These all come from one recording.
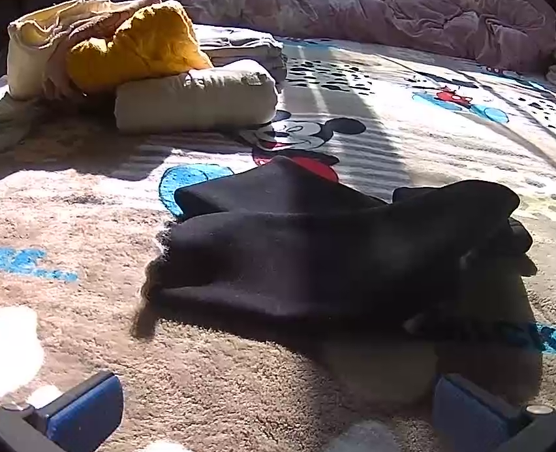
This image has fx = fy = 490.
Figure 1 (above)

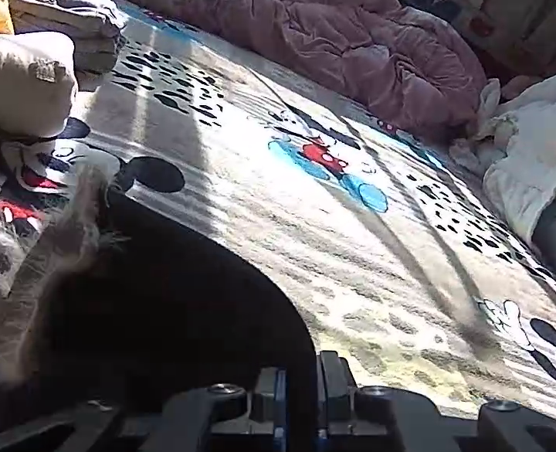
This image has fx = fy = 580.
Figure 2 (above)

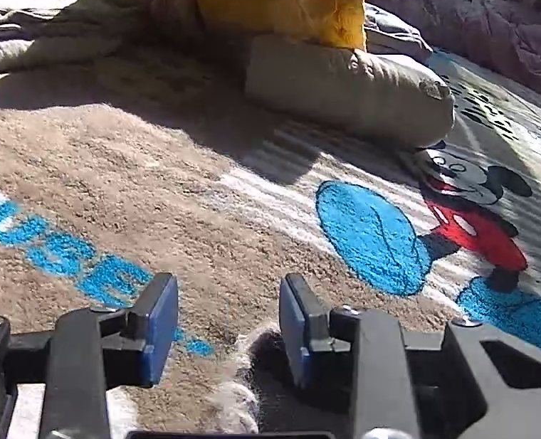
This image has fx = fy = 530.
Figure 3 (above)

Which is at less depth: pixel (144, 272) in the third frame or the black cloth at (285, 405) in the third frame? black cloth at (285, 405) in the third frame
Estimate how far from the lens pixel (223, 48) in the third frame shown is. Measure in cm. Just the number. 47.4
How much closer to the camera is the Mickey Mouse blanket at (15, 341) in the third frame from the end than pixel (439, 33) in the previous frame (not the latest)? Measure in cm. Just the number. 126.7
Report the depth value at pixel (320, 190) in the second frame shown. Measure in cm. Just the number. 68.4
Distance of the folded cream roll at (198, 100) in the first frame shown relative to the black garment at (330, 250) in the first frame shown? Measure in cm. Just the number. 32.0
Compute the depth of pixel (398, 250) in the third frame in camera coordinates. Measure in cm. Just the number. 32.1
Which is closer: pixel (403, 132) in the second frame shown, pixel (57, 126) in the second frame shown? pixel (57, 126) in the second frame shown
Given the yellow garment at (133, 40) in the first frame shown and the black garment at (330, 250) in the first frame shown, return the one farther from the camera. yellow garment
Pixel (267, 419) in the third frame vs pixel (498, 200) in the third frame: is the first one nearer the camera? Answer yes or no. Yes
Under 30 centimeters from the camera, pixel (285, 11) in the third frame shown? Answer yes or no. No
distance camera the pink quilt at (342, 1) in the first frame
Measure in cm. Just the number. 144.1
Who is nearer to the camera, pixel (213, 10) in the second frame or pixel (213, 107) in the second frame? pixel (213, 107) in the second frame
